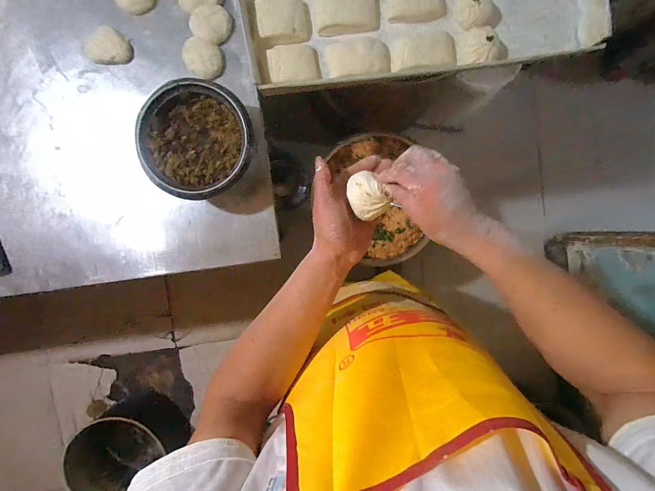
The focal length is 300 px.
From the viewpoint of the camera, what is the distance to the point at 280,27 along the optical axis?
51.9 cm

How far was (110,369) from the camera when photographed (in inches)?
57.66

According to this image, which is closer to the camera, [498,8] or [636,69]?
[498,8]

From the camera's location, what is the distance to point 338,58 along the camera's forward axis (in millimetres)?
535

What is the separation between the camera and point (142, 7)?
21.97 inches

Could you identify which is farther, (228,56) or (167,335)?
(167,335)

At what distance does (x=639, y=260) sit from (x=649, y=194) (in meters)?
0.90

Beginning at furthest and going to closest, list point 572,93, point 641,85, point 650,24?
1. point 572,93
2. point 641,85
3. point 650,24

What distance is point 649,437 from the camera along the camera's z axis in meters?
0.24

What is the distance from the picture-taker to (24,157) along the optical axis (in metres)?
0.58

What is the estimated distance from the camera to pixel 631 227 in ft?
5.55

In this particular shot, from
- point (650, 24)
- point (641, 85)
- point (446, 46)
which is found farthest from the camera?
point (641, 85)

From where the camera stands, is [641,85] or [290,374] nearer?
[290,374]

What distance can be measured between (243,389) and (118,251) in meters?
0.43

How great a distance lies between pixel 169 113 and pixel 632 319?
1.56m

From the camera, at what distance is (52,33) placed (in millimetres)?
562

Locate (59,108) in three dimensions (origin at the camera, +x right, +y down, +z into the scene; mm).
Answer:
(-517, -264, 572)

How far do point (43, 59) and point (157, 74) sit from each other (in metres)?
0.21

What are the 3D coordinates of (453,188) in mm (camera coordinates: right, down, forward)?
(135, -61, 319)

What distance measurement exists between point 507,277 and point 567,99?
2.23 meters

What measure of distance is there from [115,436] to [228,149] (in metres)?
1.59

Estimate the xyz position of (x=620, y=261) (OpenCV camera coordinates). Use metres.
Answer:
(1.077, 0.060, 1.090)

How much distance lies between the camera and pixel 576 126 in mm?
1864
